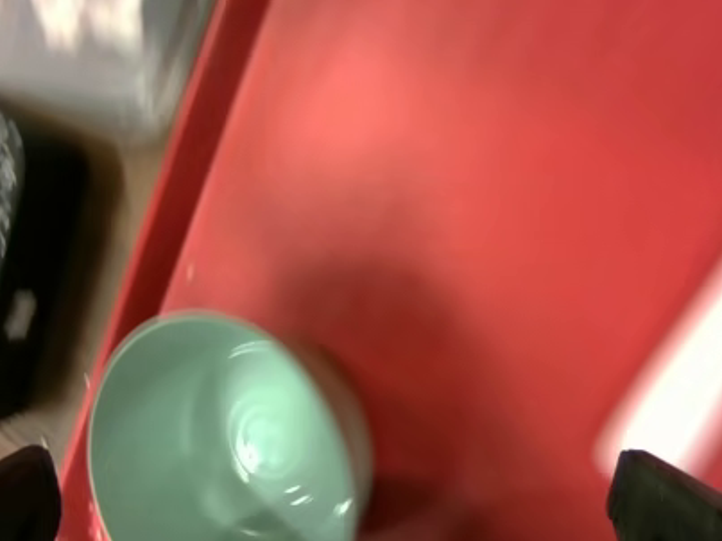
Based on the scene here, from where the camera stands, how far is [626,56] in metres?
0.195

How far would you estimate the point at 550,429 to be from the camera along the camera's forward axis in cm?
20.6

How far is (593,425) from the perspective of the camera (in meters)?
0.200

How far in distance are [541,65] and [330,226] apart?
9.9 cm

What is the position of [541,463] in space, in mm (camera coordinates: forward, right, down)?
(207, 63, 68)

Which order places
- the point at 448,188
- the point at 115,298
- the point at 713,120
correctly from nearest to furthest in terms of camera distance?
the point at 713,120, the point at 448,188, the point at 115,298

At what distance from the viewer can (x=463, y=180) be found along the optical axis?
21.7 centimetres

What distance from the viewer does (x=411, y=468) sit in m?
0.227

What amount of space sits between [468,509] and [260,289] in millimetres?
122

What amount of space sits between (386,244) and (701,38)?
12.4cm

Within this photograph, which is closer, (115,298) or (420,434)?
(420,434)

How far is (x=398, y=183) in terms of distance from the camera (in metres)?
0.227

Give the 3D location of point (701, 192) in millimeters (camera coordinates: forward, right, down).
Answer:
(186, 107, -25)

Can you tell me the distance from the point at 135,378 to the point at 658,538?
0.203 meters

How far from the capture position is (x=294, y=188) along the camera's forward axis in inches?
9.70

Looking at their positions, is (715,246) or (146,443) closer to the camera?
(715,246)

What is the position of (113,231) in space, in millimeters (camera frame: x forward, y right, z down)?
(291, -126, -20)

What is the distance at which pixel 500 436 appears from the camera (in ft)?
0.699

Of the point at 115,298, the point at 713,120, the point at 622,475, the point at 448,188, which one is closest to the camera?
the point at 622,475

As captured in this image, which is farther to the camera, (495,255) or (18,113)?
(18,113)

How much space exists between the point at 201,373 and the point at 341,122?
123 mm

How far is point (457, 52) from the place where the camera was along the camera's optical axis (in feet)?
0.712

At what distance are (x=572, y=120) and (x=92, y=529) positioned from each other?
0.974 ft
